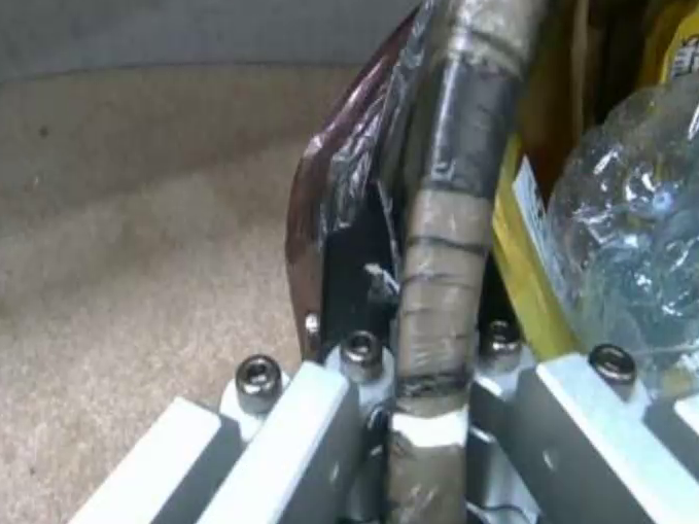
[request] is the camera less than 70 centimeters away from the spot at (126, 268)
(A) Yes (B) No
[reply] A
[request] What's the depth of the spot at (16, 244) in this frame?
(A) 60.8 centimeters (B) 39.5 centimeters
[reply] B
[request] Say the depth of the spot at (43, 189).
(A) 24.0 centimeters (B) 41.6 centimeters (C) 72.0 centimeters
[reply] B
